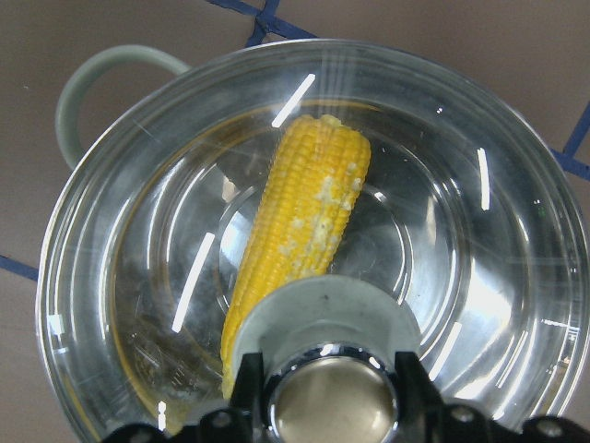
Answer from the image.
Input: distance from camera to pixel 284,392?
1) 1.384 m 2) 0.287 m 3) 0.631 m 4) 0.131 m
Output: 4
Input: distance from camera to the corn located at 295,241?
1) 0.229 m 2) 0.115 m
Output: 1
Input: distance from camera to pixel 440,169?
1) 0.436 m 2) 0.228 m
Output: 2
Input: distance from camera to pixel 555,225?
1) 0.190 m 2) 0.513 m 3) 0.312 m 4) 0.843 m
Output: 1
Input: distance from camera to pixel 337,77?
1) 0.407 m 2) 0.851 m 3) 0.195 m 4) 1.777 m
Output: 3
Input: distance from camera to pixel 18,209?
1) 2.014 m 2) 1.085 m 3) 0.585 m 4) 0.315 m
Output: 4
